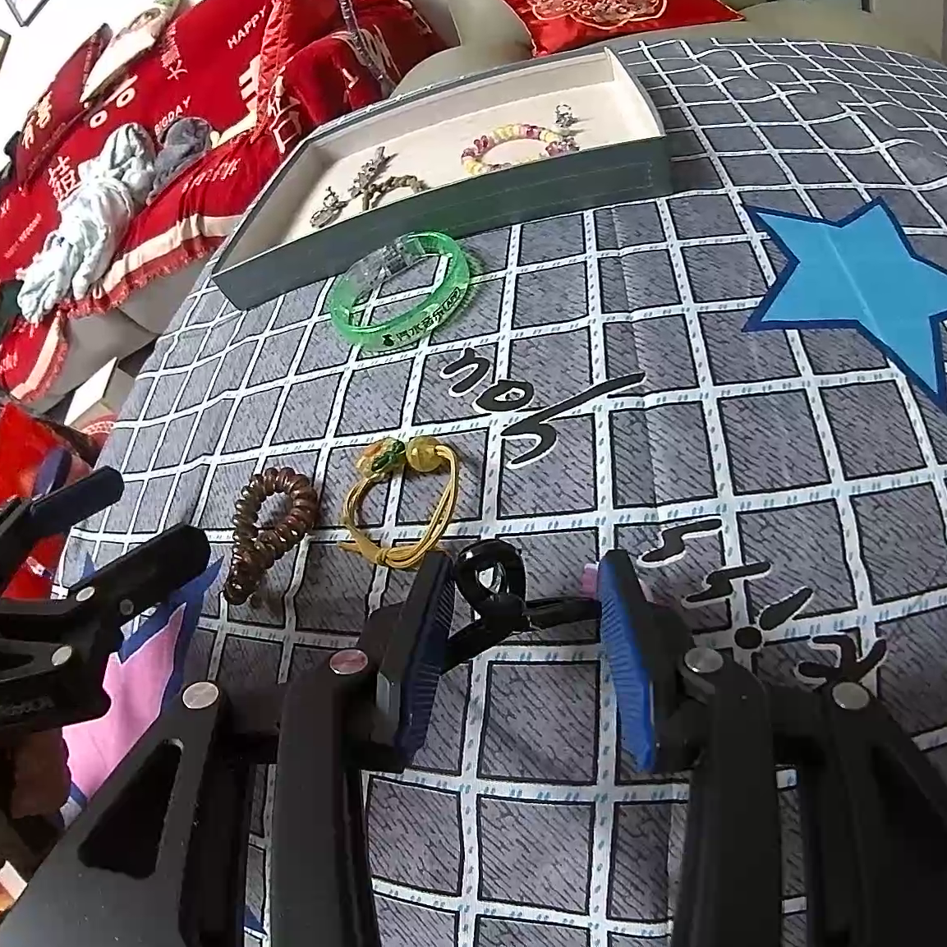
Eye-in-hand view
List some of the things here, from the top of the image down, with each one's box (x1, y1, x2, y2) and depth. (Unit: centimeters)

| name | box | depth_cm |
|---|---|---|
| shallow rectangular box | [212, 49, 671, 309] | 21.9 |
| light grey cloth | [150, 117, 213, 195] | 111.2 |
| colorful beaded bracelet | [461, 124, 578, 177] | 27.7 |
| green plastic bracelet | [329, 232, 471, 349] | 25.8 |
| brown coiled hair tie | [223, 467, 319, 605] | 16.8 |

